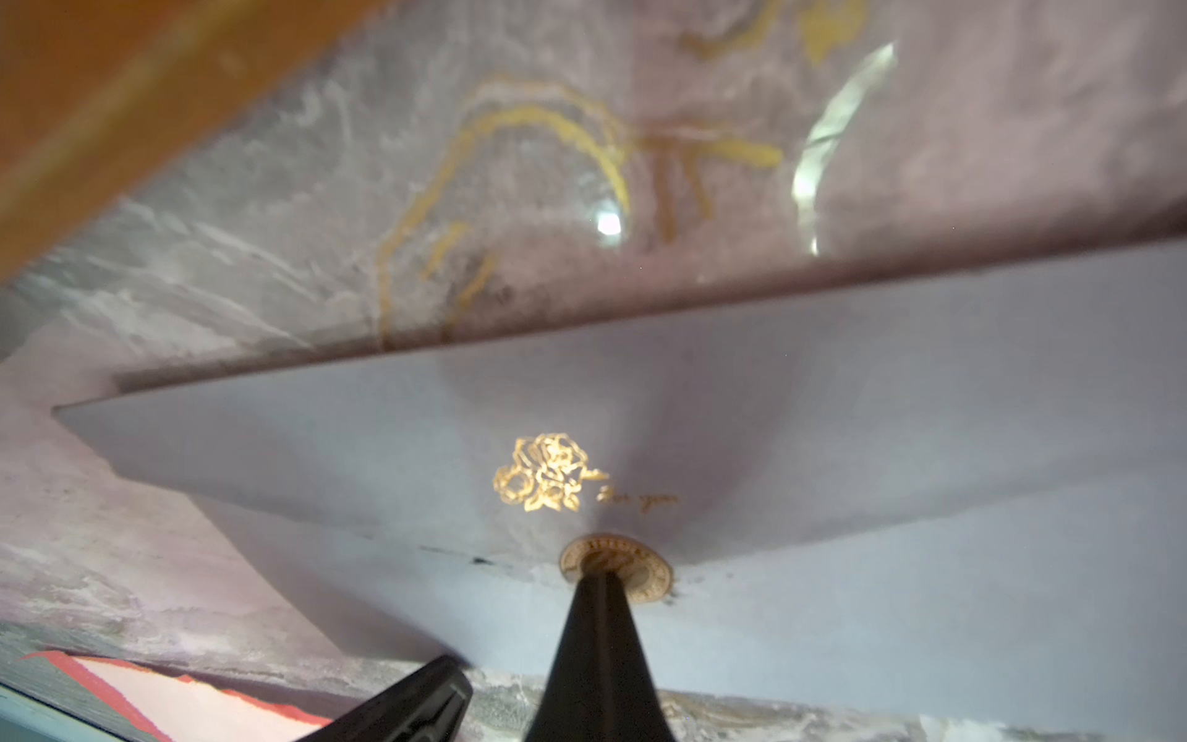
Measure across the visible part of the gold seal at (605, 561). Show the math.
True size ≈ 2.4 cm
Opposite edges: (565, 548), (673, 584)
Size in pixels = √((673 − 565)² + (584 − 548)²) = 114 px
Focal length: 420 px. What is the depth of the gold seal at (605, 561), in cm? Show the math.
Distance = focal length × true size ÷ size in pixels = 420 × 2.4 ÷ 114 = 8.8 cm
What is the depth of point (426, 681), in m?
0.12
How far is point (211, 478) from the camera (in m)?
0.10
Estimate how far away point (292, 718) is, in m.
0.20
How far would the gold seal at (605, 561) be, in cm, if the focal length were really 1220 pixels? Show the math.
Distance = focal length × true size ÷ size in pixels = 1220 × 2.4 ÷ 114 = 25.7 cm
